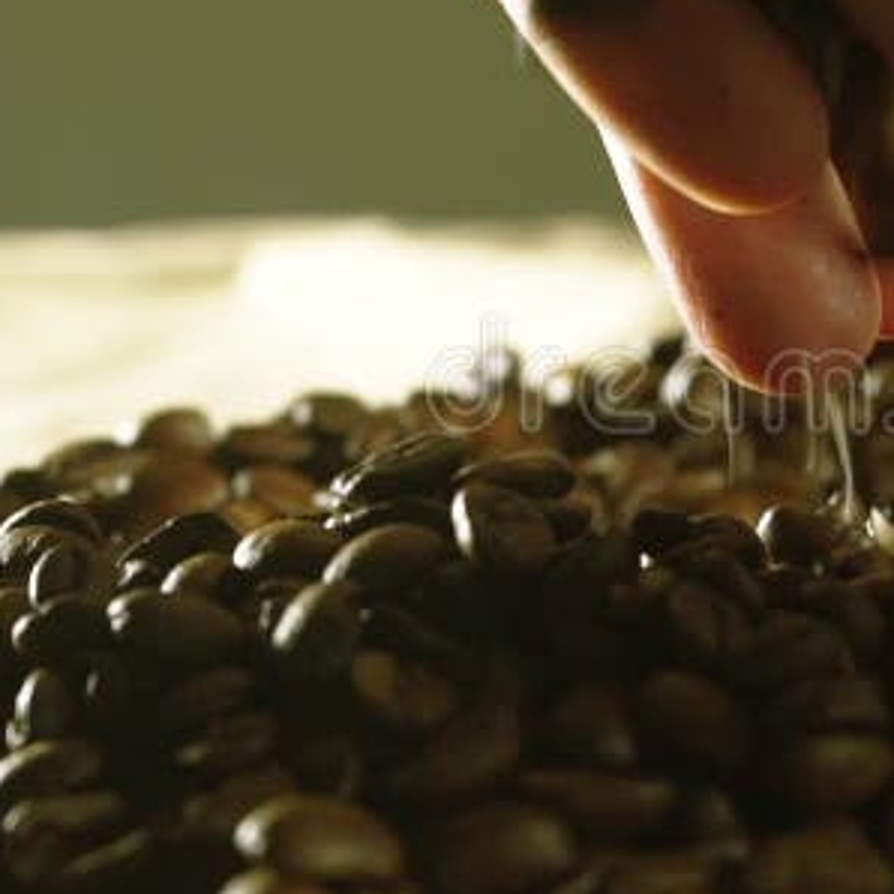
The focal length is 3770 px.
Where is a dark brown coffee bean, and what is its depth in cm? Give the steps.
Pixel: (322, 841)
Edge pixels: (238, 826), (403, 853)
Apparent span = √((403 − 238)² + (853 − 826)²) = 167 px
True span ≈ 1.1 cm
Distance from the camera = focal length × true span ÷ apparent span = 3770 × 1.1 ÷ 167 = 24.8 cm
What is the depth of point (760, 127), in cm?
27.4
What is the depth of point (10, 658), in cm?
25.9
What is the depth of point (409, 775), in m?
0.241
